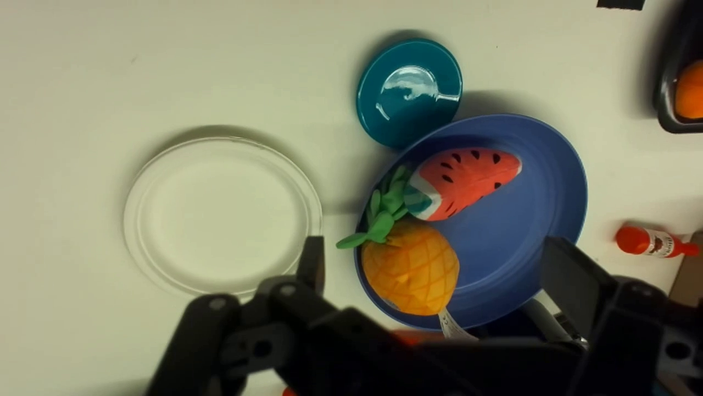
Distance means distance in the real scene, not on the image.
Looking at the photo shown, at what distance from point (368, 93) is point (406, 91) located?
3.6cm

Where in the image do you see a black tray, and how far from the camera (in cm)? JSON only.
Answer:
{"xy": [667, 108], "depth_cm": 39.8}

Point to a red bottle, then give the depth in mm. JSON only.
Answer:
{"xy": [654, 242], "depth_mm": 478}

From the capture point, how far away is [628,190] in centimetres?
47.0

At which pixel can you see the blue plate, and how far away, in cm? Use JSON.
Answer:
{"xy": [511, 247], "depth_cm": 46.5}

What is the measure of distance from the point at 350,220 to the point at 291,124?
116mm

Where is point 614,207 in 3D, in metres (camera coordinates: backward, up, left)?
(-0.476, -0.009, -0.308)

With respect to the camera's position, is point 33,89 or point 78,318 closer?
point 33,89

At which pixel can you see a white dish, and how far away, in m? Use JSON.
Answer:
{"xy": [223, 214], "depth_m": 0.383}

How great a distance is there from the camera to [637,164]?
0.456 metres

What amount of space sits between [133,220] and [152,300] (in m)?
0.093

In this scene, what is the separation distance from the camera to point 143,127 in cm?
33.7

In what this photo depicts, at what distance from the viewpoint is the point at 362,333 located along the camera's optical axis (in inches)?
3.57

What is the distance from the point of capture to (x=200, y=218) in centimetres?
38.1

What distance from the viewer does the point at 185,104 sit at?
0.336 m

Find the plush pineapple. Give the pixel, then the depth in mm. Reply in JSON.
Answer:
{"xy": [412, 270], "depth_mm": 352}

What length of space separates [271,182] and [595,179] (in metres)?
0.356

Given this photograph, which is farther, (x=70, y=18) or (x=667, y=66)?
(x=667, y=66)

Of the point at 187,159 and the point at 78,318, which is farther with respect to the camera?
the point at 78,318

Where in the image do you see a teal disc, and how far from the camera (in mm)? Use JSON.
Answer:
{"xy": [408, 82], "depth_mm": 357}

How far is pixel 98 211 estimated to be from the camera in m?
0.361

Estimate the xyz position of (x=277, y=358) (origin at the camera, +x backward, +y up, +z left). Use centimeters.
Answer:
(-11.7, -4.6, 2.2)

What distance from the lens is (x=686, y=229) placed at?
515 mm
